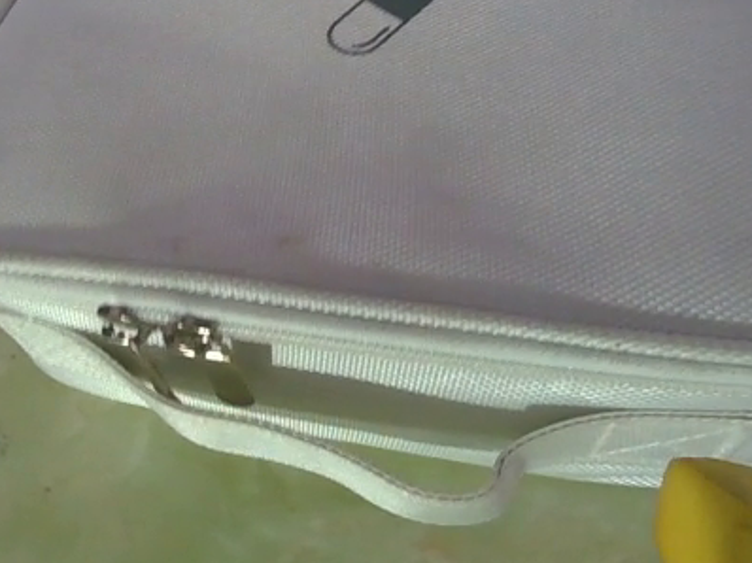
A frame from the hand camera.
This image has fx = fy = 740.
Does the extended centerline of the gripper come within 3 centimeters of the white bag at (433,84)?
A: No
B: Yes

A: No

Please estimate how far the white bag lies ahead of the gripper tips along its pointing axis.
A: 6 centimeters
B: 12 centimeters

B: 12 centimeters

